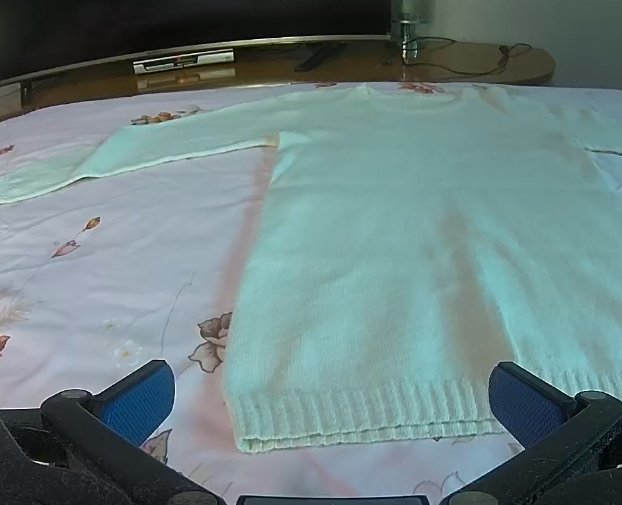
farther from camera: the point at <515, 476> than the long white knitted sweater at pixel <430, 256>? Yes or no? No.
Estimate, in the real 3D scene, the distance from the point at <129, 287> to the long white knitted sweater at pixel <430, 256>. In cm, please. About 23.6 cm.
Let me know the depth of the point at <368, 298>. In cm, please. About 33.4 cm.
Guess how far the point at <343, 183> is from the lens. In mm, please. About 462 mm.
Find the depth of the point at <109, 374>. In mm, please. About 284 mm.
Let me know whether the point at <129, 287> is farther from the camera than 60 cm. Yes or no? No.
